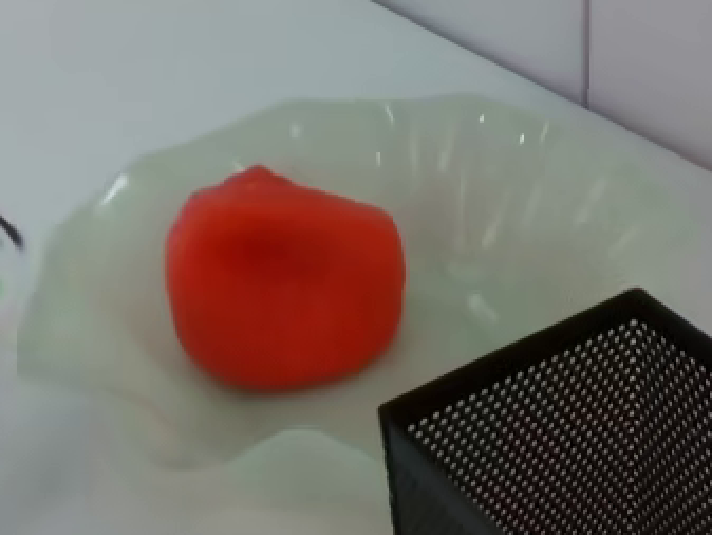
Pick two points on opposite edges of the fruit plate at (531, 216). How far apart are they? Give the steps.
Actual size ≈ 21.7 cm
Edge pixels: (34, 296), (678, 257)
Apparent size = √((678 - 34)² + (296 - 257)²) = 645 px
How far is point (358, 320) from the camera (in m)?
0.438
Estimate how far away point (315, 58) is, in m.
0.687
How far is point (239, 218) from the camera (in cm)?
42.4
